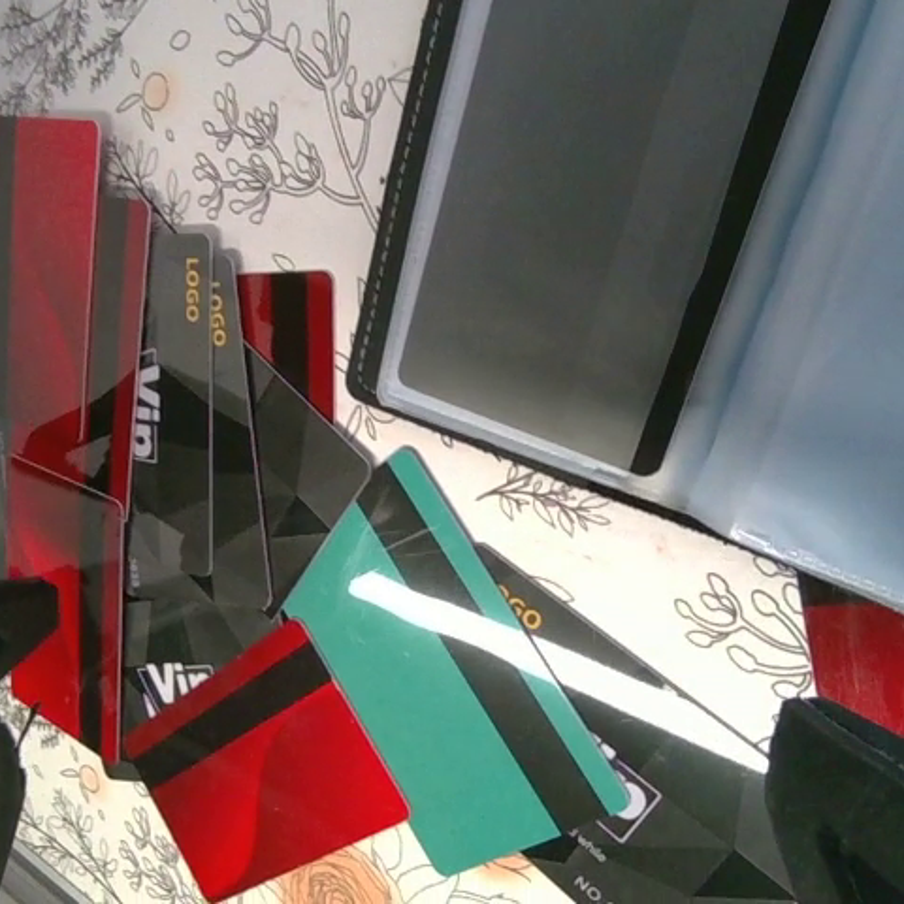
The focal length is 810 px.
From the hand camera's perspective, the red card near (255, 758) is offset from the gripper centerline by 89 mm down.
From the hand camera's perspective, the teal card near (505, 776) is offset from the gripper centerline by 64 mm down.
The camera is separated from the red card near (255, 758) by 210 mm.
Measured sideways from the fingers, the position of the teal card near (505, 776) is 23 mm right.
Projected onto the approach axis, the distance from the fingertips to the teal card near (505, 776) comes to 56 mm.
The lateral correction needed for the red card near (255, 758) is to the left.
